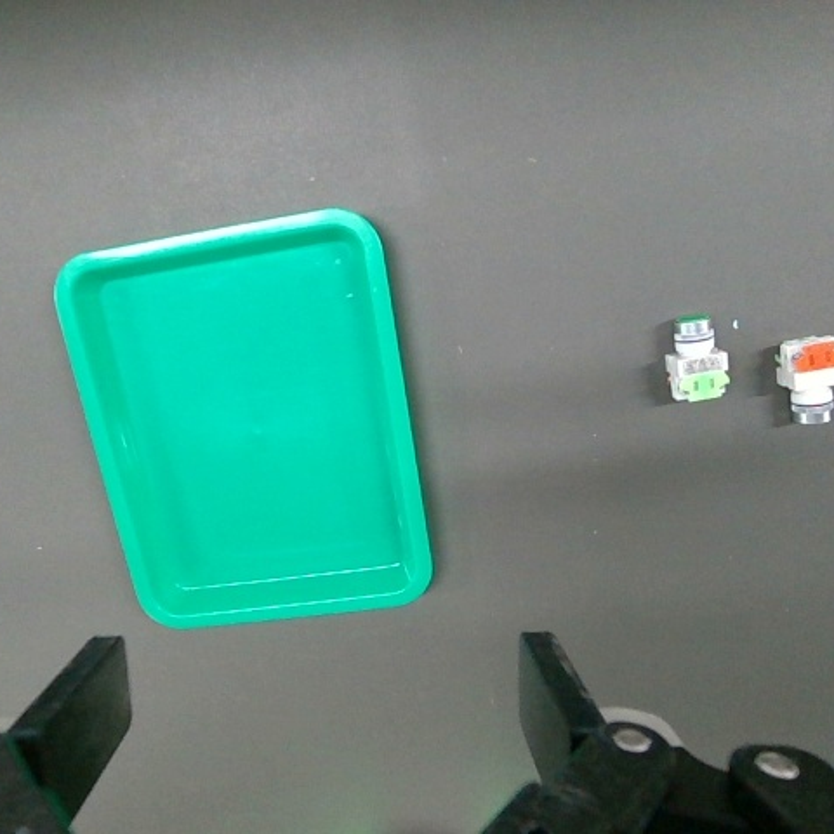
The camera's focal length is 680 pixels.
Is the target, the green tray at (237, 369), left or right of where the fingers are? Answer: left
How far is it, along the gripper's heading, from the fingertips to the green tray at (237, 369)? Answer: Estimated 405 mm.
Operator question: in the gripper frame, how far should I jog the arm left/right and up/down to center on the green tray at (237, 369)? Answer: Move the gripper 100 mm left and 73 mm up.
